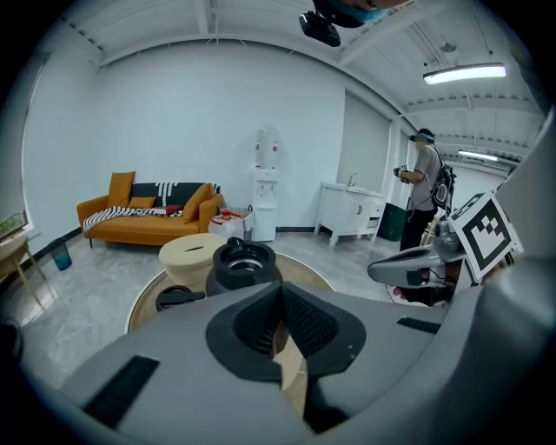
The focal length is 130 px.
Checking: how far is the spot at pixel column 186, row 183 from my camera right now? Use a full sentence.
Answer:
Seen from the camera, the spot at pixel column 186, row 183 lies at a depth of 4.5 ft.
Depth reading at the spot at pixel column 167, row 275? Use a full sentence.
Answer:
The spot at pixel column 167, row 275 has a depth from the camera of 1.1 ft.
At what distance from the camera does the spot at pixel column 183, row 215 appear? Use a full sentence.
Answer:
The estimated depth of the spot at pixel column 183, row 215 from the camera is 3.3 ft.
